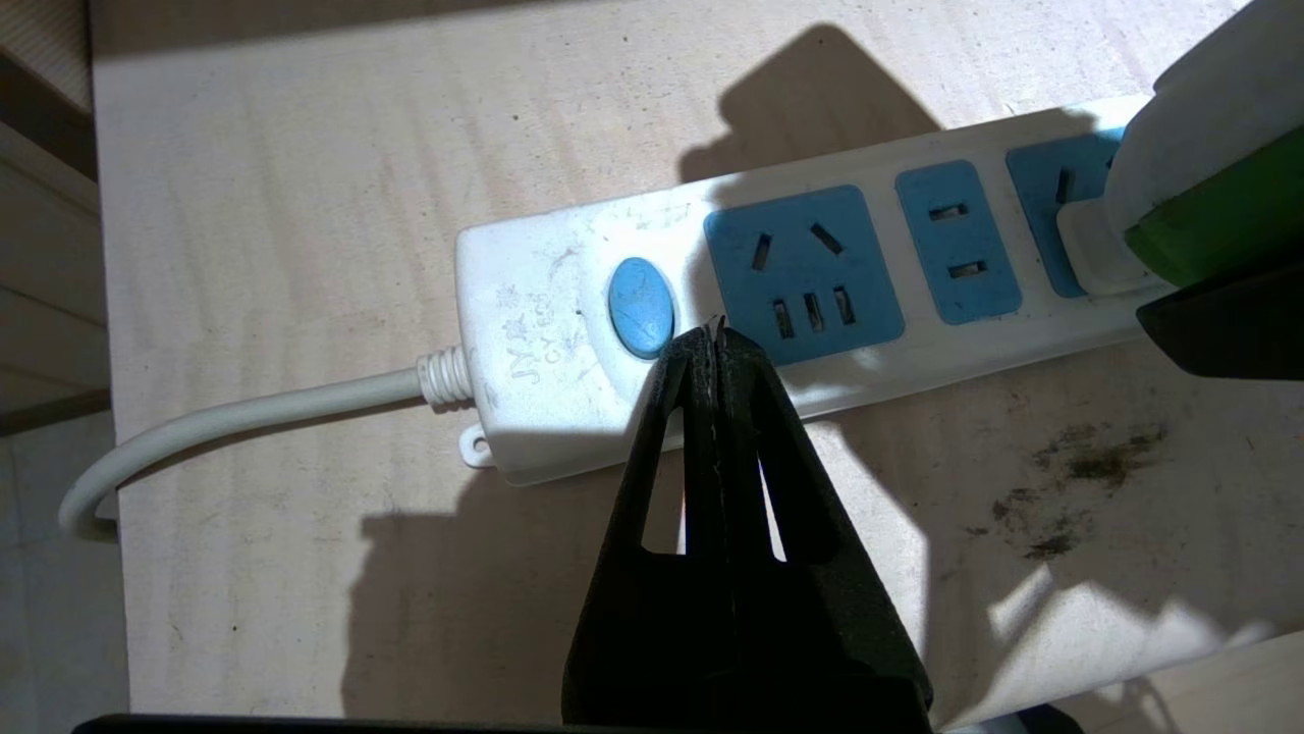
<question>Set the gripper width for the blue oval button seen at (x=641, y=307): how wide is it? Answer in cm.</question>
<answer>1.4 cm</answer>
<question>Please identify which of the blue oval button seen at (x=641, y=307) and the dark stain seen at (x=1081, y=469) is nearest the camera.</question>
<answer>the blue oval button</answer>
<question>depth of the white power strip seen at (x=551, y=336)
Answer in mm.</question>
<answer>143 mm</answer>
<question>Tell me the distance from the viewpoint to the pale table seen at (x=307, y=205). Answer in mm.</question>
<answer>174 mm</answer>
